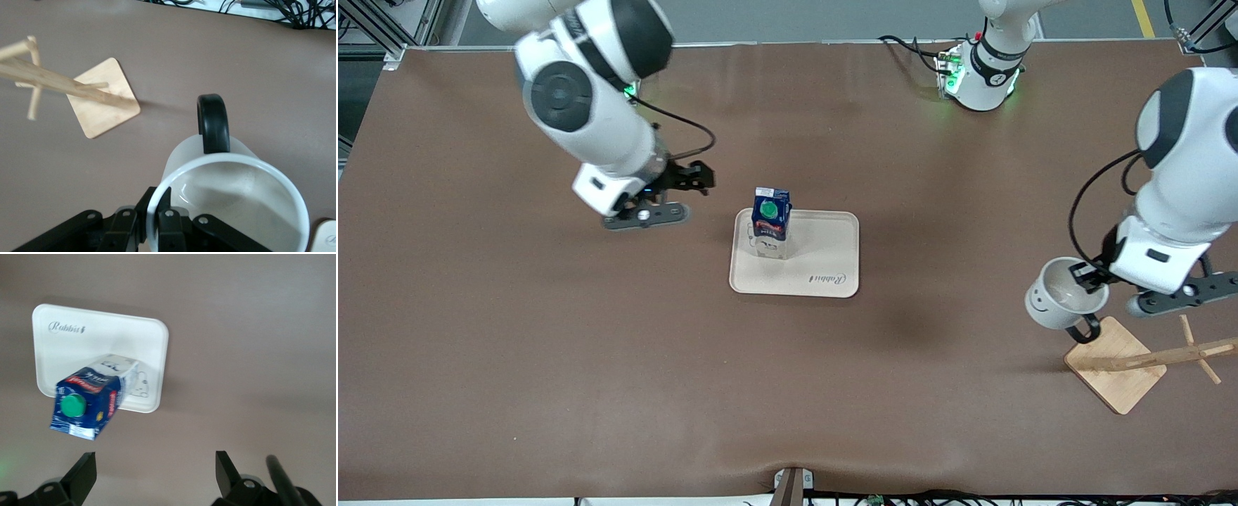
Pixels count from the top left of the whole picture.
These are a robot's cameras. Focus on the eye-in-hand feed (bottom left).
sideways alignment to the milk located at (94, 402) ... 9.5 cm left.
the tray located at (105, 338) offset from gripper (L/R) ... 13.0 cm left.
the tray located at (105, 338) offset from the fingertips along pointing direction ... 30.8 cm.
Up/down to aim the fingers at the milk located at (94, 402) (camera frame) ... Up.
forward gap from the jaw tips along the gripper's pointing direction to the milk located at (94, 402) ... 12.9 cm.
